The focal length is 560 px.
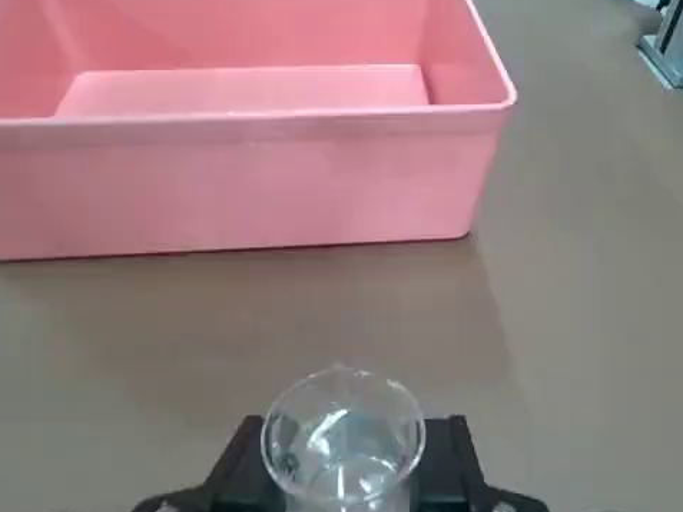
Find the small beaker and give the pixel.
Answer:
[345,472]

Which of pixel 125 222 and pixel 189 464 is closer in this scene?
pixel 189 464

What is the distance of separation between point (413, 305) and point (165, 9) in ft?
1.072

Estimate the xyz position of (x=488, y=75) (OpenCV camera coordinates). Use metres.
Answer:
(0.085, -0.103, 0.312)

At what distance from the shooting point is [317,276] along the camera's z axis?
335 millimetres

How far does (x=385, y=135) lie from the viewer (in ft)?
0.919

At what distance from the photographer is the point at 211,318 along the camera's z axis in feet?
1.037

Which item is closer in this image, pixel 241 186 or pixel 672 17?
pixel 241 186

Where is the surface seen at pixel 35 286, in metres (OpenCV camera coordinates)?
(-0.177, 0.018, 0.337)

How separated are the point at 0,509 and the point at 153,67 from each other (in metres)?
0.371

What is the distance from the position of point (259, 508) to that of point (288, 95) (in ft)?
1.329

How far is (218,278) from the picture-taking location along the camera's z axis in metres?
0.336

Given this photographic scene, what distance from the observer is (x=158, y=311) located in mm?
321

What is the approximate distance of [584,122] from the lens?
17.37 inches

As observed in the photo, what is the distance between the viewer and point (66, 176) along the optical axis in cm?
29.5

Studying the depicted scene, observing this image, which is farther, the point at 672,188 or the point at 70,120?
the point at 672,188

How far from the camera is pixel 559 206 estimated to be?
0.372m

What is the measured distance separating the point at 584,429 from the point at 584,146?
24.3 cm
